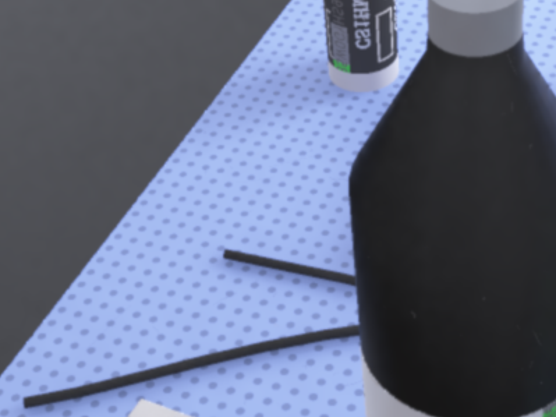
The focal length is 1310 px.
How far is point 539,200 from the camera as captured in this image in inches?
16.44

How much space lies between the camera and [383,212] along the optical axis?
432 millimetres

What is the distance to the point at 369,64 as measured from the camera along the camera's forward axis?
0.868 meters

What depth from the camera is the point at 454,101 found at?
409 mm

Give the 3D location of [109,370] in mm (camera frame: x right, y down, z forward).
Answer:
(-91, 87, 717)

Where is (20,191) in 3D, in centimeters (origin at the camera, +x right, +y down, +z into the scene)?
(-36.0, -2.4, 184.9)

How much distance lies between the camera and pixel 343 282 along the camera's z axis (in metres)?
0.745

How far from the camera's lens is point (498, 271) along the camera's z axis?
42.0cm

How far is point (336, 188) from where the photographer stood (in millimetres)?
811

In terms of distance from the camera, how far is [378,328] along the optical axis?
0.467 metres

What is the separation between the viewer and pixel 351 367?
2.302 feet
